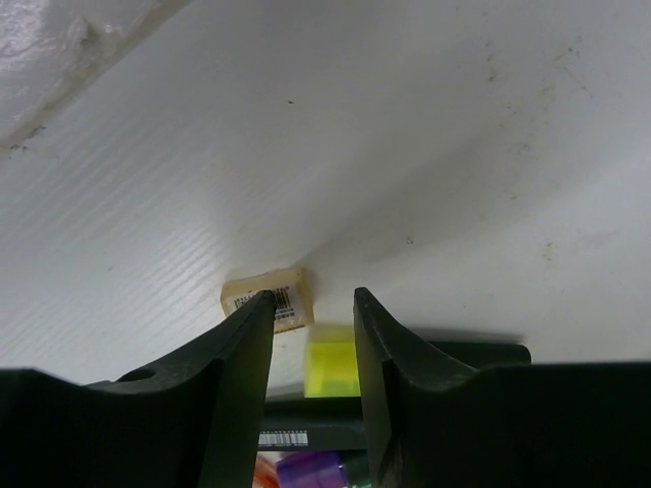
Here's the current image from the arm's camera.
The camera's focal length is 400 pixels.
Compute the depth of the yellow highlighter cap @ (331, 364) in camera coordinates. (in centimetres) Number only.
16.8

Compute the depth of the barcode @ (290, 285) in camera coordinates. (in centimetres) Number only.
16.1

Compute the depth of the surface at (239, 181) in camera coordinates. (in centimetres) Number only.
14.5

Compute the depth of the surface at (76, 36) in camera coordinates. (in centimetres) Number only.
11.9

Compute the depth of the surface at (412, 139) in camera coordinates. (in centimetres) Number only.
14.6

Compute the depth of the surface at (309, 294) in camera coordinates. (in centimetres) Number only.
16.7

